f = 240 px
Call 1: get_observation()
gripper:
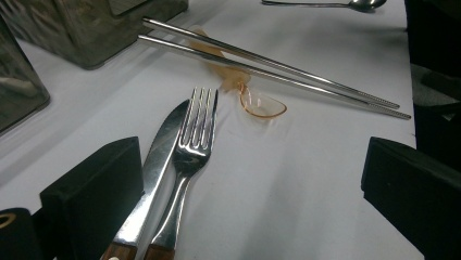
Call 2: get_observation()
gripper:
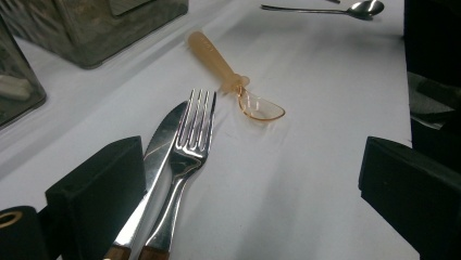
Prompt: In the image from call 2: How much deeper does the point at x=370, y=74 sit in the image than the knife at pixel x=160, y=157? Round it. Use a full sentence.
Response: The camera's distance to the point at x=370, y=74 is greater than its distance to the knife at pixel x=160, y=157 by 10 centimeters.

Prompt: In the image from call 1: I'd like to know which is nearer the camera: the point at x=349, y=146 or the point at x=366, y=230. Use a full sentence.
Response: For the point at x=349, y=146 versus the point at x=366, y=230, closer to the camera is the point at x=366, y=230.

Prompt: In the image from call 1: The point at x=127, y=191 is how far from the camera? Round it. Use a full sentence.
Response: The point at x=127, y=191 is at a depth of 7 centimeters.

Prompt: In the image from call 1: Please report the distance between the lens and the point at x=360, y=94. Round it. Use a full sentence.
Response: The point at x=360, y=94 is at a depth of 21 centimeters.

